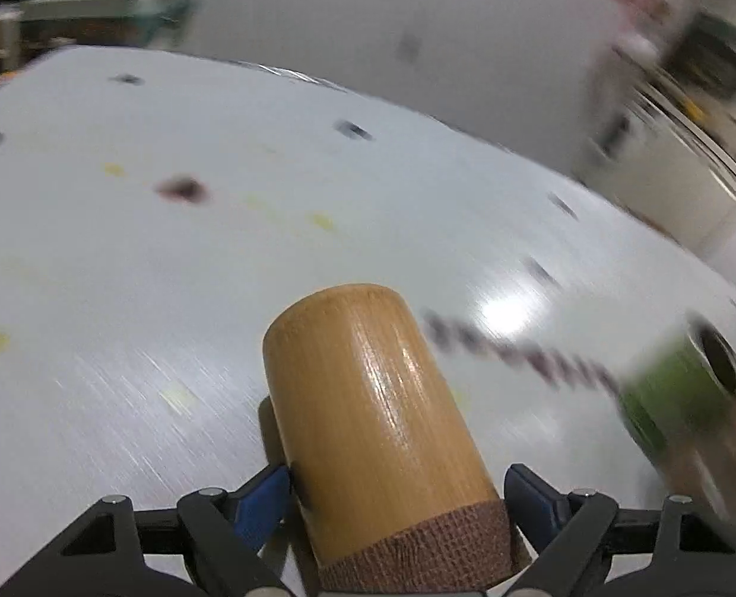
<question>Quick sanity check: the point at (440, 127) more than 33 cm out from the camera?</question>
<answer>yes</answer>
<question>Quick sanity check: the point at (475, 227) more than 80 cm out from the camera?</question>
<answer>no</answer>
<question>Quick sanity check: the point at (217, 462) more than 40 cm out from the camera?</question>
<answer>no</answer>
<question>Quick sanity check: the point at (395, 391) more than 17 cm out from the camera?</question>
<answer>no</answer>
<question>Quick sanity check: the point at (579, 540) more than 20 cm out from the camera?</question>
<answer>no</answer>
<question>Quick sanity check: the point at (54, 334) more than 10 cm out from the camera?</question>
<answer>yes</answer>
